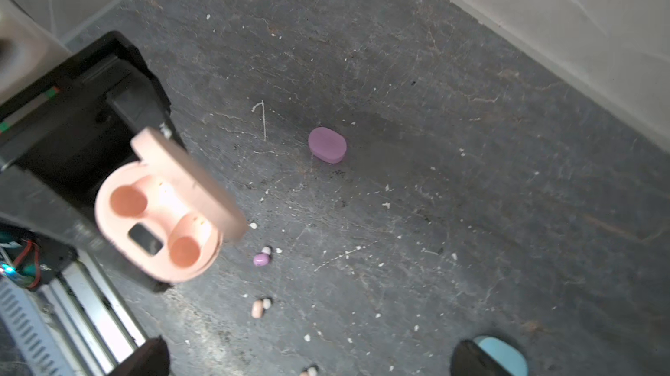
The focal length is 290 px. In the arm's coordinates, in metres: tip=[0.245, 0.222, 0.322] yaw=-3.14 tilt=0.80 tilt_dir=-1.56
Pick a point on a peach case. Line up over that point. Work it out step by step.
Peach case: pixel (160, 192)
Where the gripper would land: (316, 309)
Offset right in the image ≈ -0.074 m
Offset up in the image ≈ 0.059 m
Image right, in the arm's axes = (cos(yaw), sin(yaw)) = (cos(-3.14), sin(-3.14)) = (-1.000, -0.002)
Image up, in the arm's axes = (-sin(yaw), cos(yaw)) = (0.002, -1.000)
Move = offset right × image right + offset up × image up = -0.074 × (-1.000, -0.002) + 0.059 × (0.002, -1.000) = (0.074, -0.059) m
New position = tip + move = (0.245, 0.222) + (0.074, -0.059) = (0.319, 0.163) m
Distance to move = √(0.074² + (-0.059)²) = 0.095 m
Lined up to begin with (within 0.02 m)? 0.095 ≥ 0.02, so no
